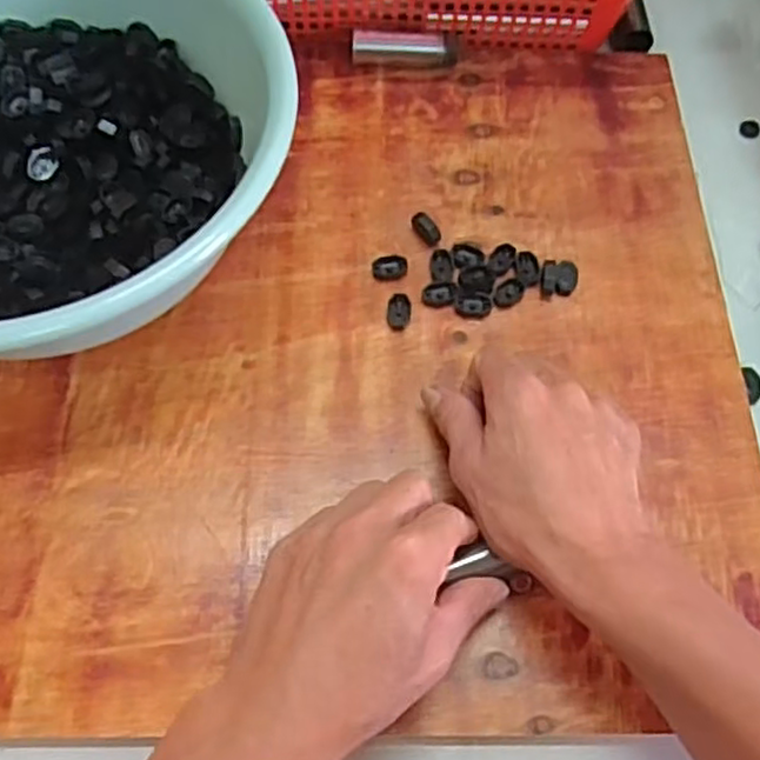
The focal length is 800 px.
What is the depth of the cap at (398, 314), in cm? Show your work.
Edges: (398, 293), (398, 331)
Physical size ≈ 2.3 cm
Size in pixels = 331 − 293 = 38 px
Distance from the camera = focal length × physical size / size in pixels = 800 × 2.3 / 38 = 48.4 cm
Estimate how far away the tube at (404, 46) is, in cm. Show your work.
Edges: (351, 47), (456, 51)
Physical size ≈ 7.4 cm
Size in pixels = √((456 − 351)² + (51 − 47)²) = 105 px
Distance from the camera = focal length × physical size / size in pixels = 800 × 7.4 / 105 = 56.4 cm
